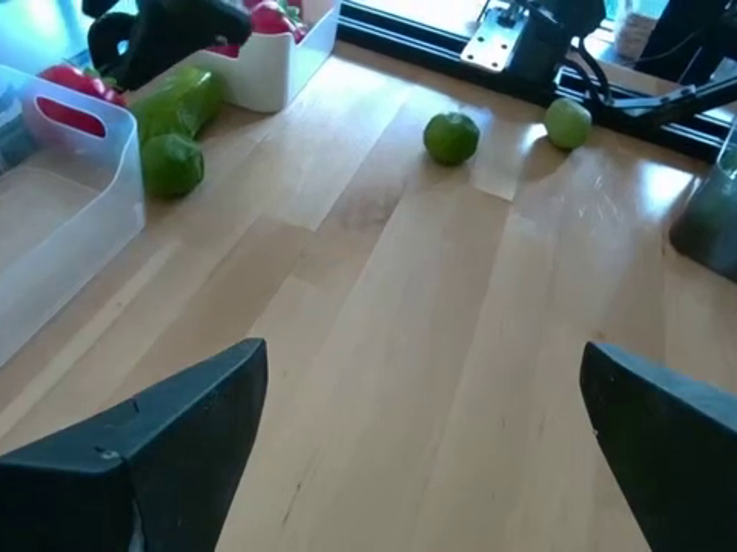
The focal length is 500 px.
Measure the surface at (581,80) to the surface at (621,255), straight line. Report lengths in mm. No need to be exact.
270 mm

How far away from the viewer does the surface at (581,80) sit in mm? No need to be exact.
589 mm

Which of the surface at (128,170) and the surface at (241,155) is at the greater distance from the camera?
the surface at (241,155)

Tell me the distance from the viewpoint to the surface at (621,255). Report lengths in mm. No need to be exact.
431 mm

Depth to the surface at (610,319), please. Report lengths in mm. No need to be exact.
382 mm

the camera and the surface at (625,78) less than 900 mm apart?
yes

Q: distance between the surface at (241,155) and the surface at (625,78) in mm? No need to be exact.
508 mm

